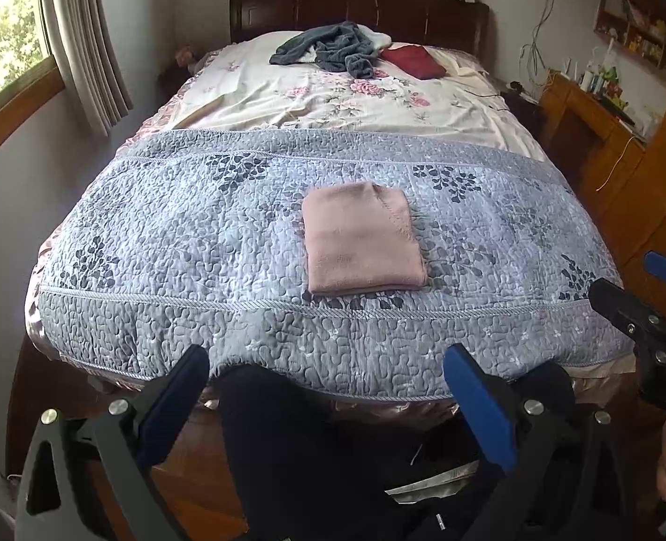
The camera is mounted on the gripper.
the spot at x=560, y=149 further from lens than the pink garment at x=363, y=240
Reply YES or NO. YES
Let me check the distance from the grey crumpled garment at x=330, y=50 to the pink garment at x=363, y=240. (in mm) Close to 1249 mm.
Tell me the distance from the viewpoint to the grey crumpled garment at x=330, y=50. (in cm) About 117.1 cm from the camera.
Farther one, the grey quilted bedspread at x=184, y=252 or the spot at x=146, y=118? The spot at x=146, y=118 is further away.
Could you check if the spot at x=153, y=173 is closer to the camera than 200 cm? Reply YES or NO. YES
